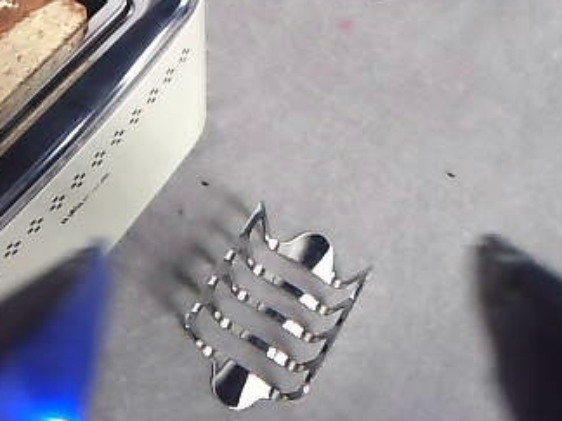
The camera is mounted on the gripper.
Compute the displacement from the fingertips to the rack seen at (276,305) in the end-effector frame. Report lengths in mm.
10 millimetres left / 215 millimetres down / 298 millimetres forward.
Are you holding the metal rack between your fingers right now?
No, it's not gripped.
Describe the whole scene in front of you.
A shiny metal rack with several slots lies on a grey surface between the dark, blurry tips of my gripper. At the upper left is a cream-coloured toaster with a chrome top and a pattern of small dark marks on its side, with a piece of bread sticking out of it. A blue light glows at the lower left.
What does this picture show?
It shows a silver metal rack on a grey surface beside a cream toaster holding bread, with my gripper's fingers at the edges.
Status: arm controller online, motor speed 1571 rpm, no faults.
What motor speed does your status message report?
The reported motor speed is 1571 rpm.
